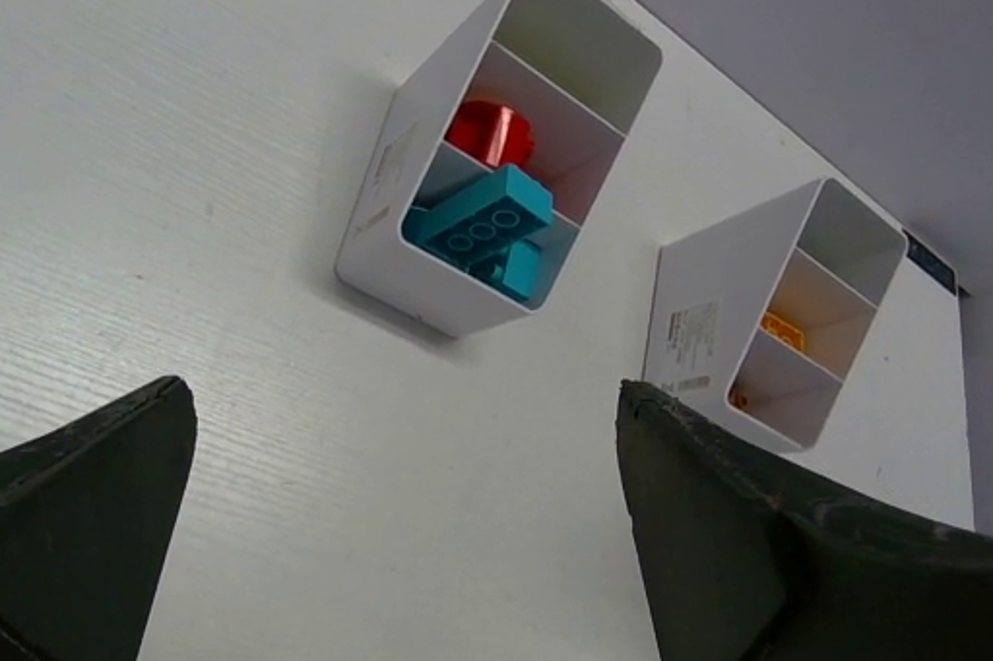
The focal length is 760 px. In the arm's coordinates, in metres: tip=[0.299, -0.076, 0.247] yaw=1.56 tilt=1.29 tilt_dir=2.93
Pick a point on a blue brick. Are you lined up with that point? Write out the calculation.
Blue brick: pixel (503, 208)
Spot straight below the gripper: (117, 496)
Gap right in the picture: about 0.134 m
Gap up in the picture: about 0.133 m
Picture right, in the arm's axes = (cos(yaw), sin(yaw)) = (cos(1.56), sin(1.56)) = (0.011, 1.000)
Picture up, in the arm's axes = (-sin(yaw), cos(yaw)) = (-1.000, 0.011)
Move = gap right * picture right + gap up * picture up = 0.134 * (0.011, 1.000) + 0.133 * (-1.000, 0.011) = (-0.132, 0.135) m
New position = tip + move = (0.299, -0.076) + (-0.132, 0.135) = (0.167, 0.059) m
Distance to move = sqrt((-0.132)^2 + 0.135^2) = 0.189 m
Lined up (within 0.02 m)? 0.189 >= 0.02, so no
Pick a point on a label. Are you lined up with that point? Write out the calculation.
Label: pixel (691, 324)
Spot straight below the gripper: (117, 496)
Gap right in the picture: about 0.341 m
Gap up in the picture: about 0.129 m
Picture right, in the arm's axes = (cos(yaw), sin(yaw)) = (cos(1.56), sin(1.56)) = (0.011, 1.000)
Picture up, in the arm's axes = (-sin(yaw), cos(yaw)) = (-1.000, 0.011)
Move = gap right * picture right + gap up * picture up = 0.341 * (0.011, 1.000) + 0.129 * (-1.000, 0.011) = (-0.125, 0.342) m
New position = tip + move = (0.299, -0.076) + (-0.125, 0.342) = (0.174, 0.266) m
Distance to move = sqrt((-0.125)^2 + 0.342^2) = 0.364 m
Lined up (within 0.02 m)? 0.364 >= 0.02, so no
